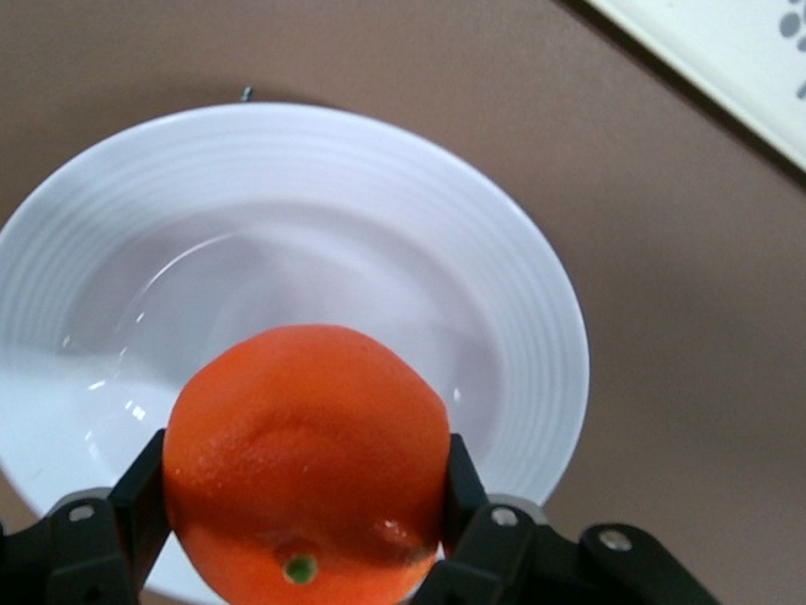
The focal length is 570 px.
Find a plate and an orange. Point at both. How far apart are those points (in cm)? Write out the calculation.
Plate: pixel (205, 227), depth ≈ 19.2 cm
Orange: pixel (306, 448), depth ≈ 12.1 cm
Gap across the image ≈ 6.5 cm
Depth gap = 19.2 − 12.1 = 7.1 cm
Total distance = √(gap across the image² + depth gap²) = √(6.5² + 7.1²) = 9.6 cm
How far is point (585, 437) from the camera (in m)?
0.238
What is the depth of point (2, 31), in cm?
17.8
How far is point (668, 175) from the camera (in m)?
0.193
